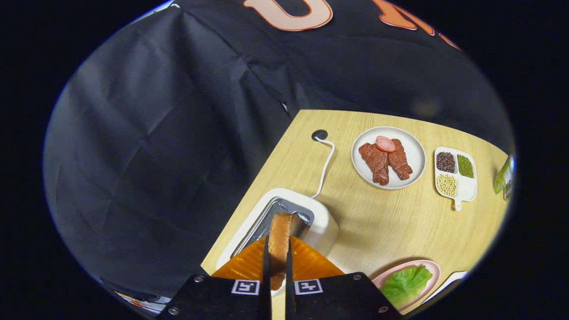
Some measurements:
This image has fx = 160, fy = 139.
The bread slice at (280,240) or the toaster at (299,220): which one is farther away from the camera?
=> The toaster
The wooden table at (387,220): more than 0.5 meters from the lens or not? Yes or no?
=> No
